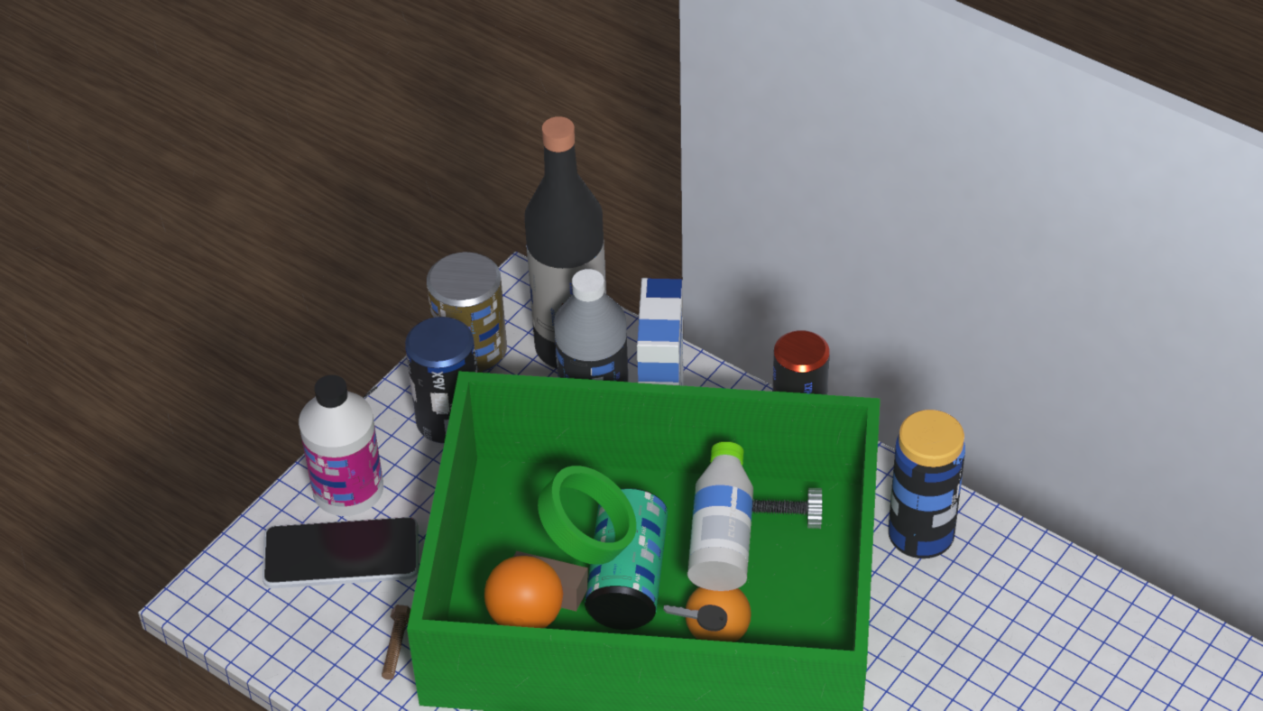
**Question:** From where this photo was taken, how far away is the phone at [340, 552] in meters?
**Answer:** Around 2.33 m

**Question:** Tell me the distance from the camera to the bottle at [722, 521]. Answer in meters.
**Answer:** Around 2.20 m

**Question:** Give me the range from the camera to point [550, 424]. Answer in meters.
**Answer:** Around 2.36 m

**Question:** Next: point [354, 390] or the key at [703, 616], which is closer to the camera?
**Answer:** The key at [703, 616]

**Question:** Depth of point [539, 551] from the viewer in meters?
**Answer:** Around 2.33 m

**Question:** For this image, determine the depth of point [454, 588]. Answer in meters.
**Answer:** Around 2.30 m

